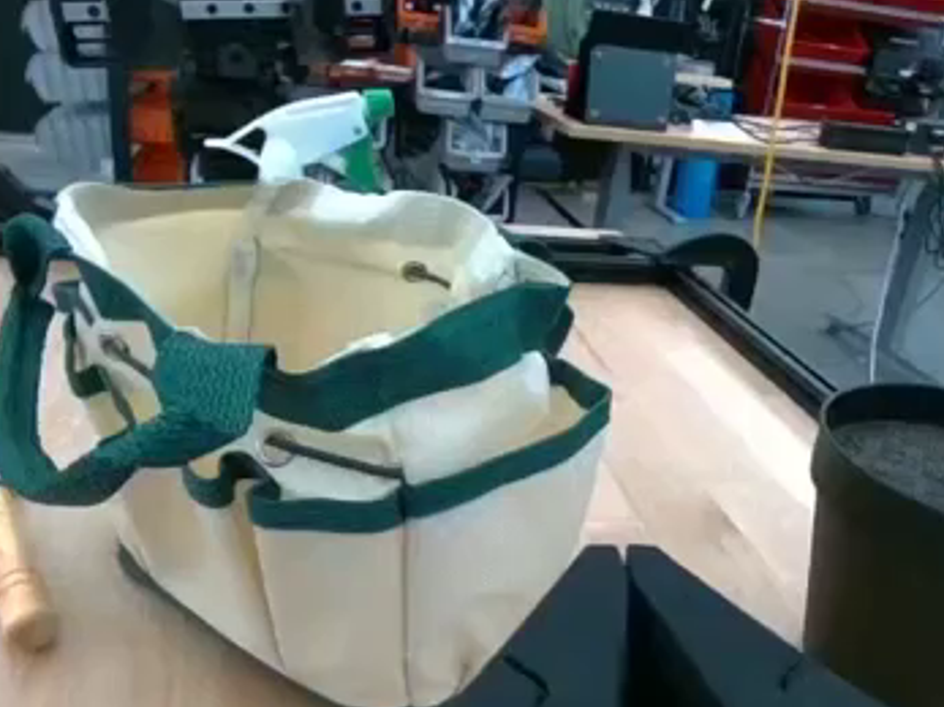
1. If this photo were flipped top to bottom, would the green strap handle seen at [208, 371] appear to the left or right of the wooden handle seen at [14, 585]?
Right.
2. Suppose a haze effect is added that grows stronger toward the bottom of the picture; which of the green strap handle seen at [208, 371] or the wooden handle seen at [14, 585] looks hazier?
The wooden handle.
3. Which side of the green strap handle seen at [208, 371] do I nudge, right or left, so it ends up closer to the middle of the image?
Left.
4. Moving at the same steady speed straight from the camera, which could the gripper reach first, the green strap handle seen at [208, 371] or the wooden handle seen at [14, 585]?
The green strap handle.
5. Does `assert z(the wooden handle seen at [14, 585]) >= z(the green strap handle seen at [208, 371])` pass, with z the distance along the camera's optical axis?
Yes.
